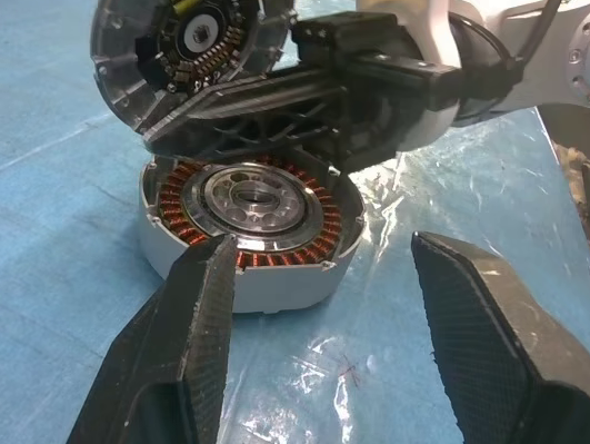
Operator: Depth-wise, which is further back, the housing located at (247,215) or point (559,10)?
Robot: Point (559,10).
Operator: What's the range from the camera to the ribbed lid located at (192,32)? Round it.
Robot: 15 cm.
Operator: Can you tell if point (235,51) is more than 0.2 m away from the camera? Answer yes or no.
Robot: No.
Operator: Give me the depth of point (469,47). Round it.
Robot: 18 cm.
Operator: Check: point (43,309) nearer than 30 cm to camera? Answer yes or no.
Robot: Yes.
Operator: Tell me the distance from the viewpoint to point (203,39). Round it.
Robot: 15 cm.
